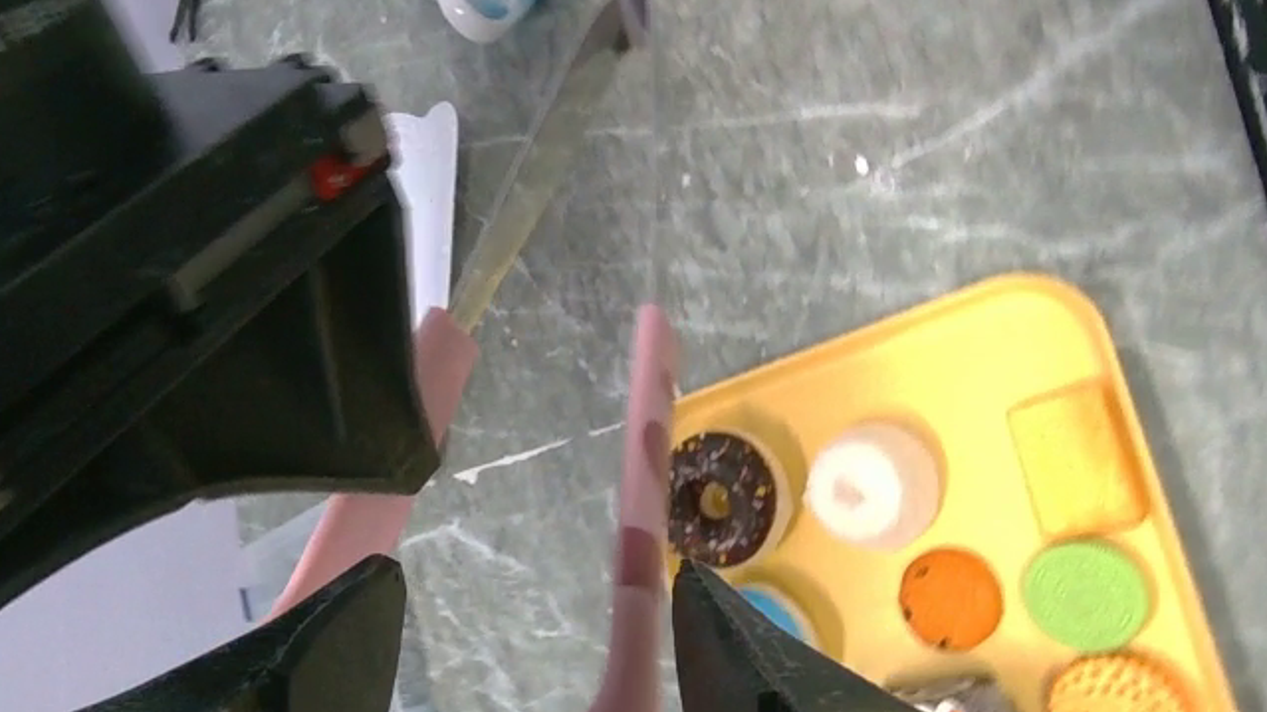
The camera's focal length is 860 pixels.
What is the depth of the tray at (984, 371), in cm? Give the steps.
True span: about 15.5 cm
Edges: (795, 620), (1163, 493)
Span in pixels = sqrt((1163 - 795)^2 + (620 - 493)^2) = 389 px
Depth = focal length * true span / span in pixels = 860 * 15.5 / 389 = 34.3 cm
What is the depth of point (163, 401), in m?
0.13
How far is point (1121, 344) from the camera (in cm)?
33.1
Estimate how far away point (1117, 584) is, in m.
0.32
